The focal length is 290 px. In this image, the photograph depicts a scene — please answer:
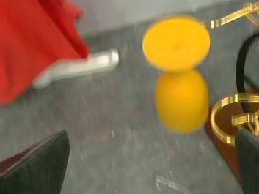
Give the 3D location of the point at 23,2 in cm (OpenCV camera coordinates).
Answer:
(-15.1, -13.6, 42.4)

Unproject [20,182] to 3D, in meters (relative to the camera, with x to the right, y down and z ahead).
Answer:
(-0.036, 0.028, 0.097)

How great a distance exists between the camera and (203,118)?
426 millimetres

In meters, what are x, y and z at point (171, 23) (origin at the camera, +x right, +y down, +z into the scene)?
(0.050, -0.086, 0.332)

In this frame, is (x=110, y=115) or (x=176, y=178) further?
(x=110, y=115)

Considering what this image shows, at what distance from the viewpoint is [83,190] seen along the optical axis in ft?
1.749

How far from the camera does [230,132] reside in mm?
499

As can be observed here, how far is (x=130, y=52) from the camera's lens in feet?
2.141

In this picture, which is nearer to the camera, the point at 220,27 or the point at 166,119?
the point at 166,119

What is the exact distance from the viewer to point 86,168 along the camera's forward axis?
0.551 metres

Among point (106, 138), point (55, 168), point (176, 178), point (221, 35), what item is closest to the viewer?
point (55, 168)

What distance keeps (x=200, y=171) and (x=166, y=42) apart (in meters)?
0.278

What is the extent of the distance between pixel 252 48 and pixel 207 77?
12.0 centimetres

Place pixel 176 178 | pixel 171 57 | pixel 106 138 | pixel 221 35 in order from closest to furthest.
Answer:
pixel 171 57, pixel 176 178, pixel 106 138, pixel 221 35

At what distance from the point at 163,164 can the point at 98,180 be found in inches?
4.84

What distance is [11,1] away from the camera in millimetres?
429

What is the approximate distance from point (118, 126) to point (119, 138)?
0.082 feet

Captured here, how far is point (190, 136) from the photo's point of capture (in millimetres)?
534

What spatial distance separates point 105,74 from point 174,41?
33.5 centimetres

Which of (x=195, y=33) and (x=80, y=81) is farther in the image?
(x=80, y=81)

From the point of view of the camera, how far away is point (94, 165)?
549 mm

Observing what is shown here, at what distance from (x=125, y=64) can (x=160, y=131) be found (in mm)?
179

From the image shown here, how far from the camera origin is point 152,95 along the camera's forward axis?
0.590m
